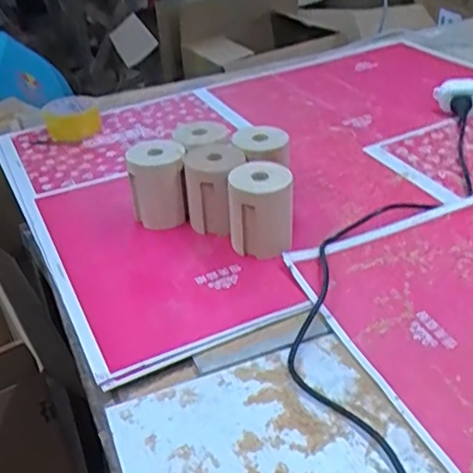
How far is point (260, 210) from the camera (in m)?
0.739
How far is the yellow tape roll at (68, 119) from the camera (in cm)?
111.6
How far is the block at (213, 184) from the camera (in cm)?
81.6
